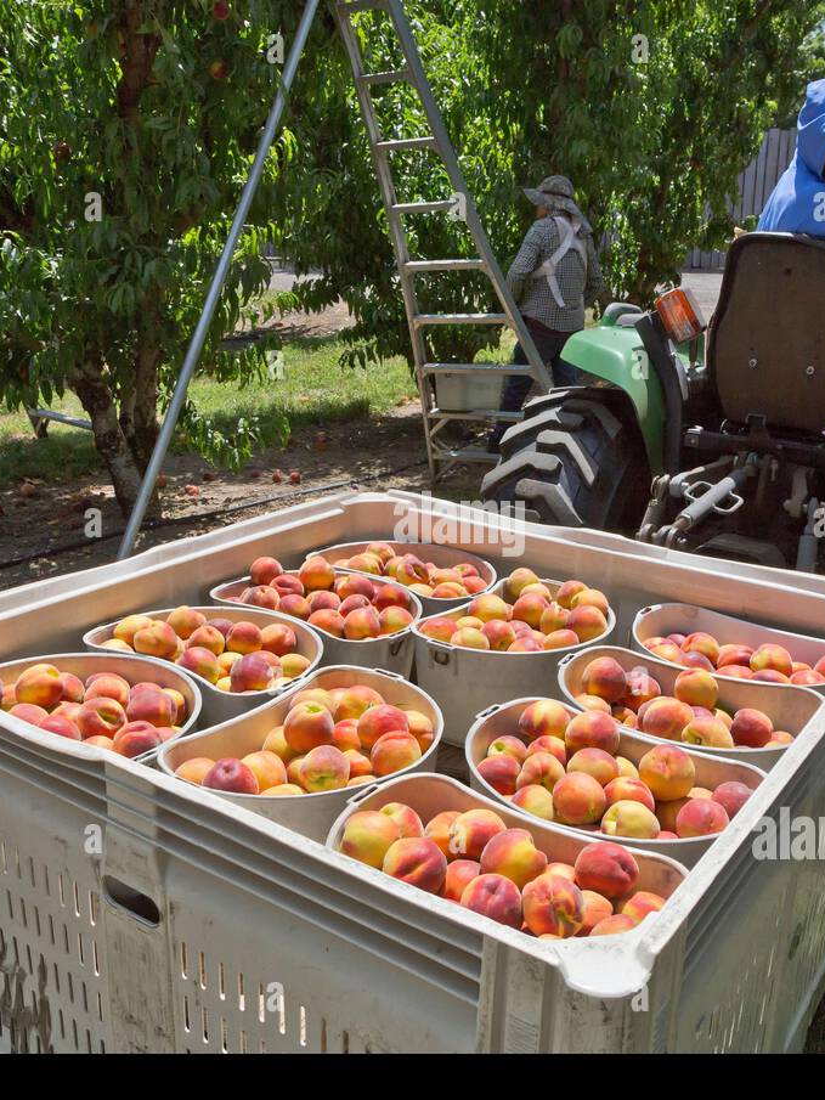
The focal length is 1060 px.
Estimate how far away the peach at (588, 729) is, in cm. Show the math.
Endpoints: (565, 732), (619, 732)
Actual span ≈ 9.5 cm
Span in pixels = 619 − 565 = 54 px
Depth = focal length × actual span / span in pixels = 1060 × 9.5 / 54 = 186.5 cm
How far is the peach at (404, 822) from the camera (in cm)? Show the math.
Endpoints: (391, 802), (416, 837)
Actual span ≈ 6.5 cm
Span in pixels = √((416 − 391)² + (837 − 802)²) = 43 px
Depth = focal length × actual span / span in pixels = 1060 × 6.5 / 43 = 160.2 cm
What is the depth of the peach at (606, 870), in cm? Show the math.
Endpoints: (574, 869), (638, 869)
Actual span ≈ 9.1 cm
Span in pixels = 638 − 574 = 64 px
Depth = focal length × actual span / span in pixels = 1060 × 9.1 / 64 = 150.7 cm
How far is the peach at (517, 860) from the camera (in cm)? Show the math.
Endpoints: (485, 844), (545, 868)
Actual span ≈ 9.3 cm
Span in pixels = √((545 − 485)² + (868 − 844)²) = 65 px
Depth = focal length × actual span / span in pixels = 1060 × 9.3 / 65 = 151.7 cm
